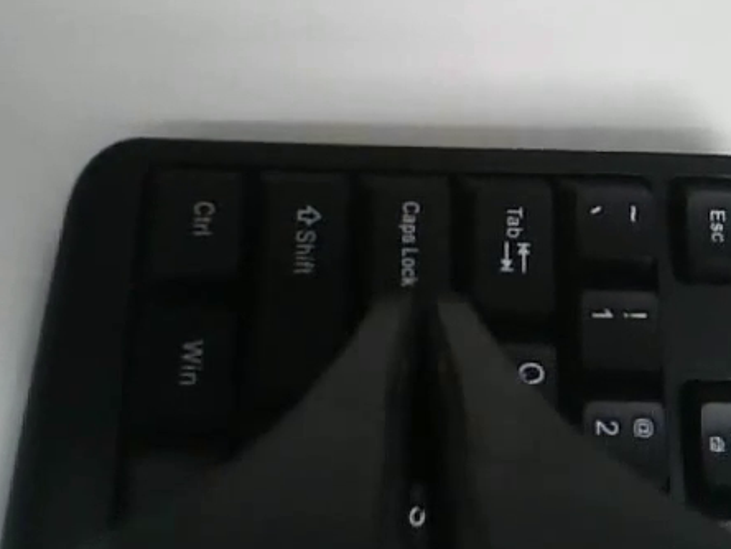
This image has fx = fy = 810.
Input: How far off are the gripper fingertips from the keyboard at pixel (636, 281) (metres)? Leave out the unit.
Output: 0.051
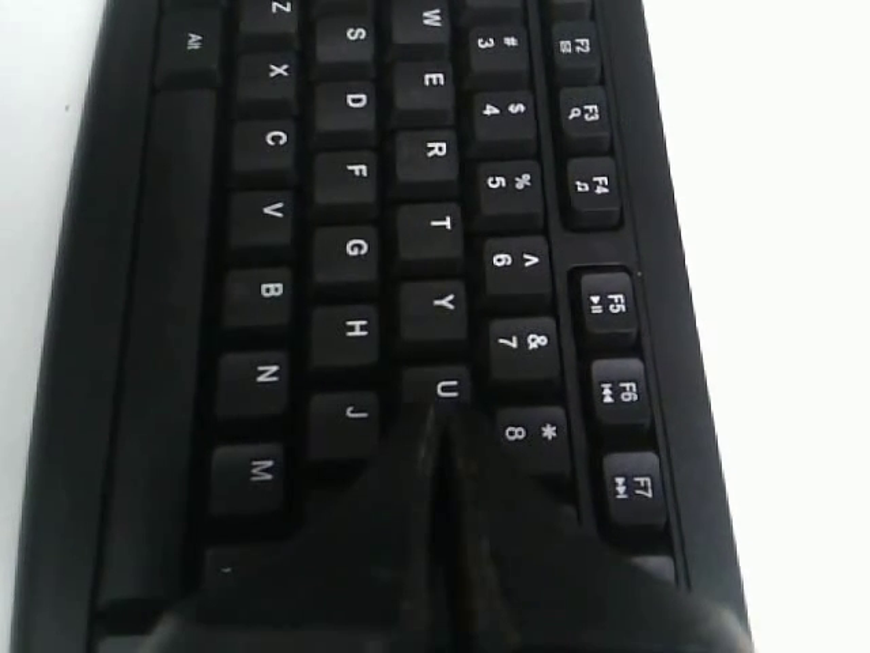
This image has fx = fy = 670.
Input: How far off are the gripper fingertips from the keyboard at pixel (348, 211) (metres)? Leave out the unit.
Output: 0.068
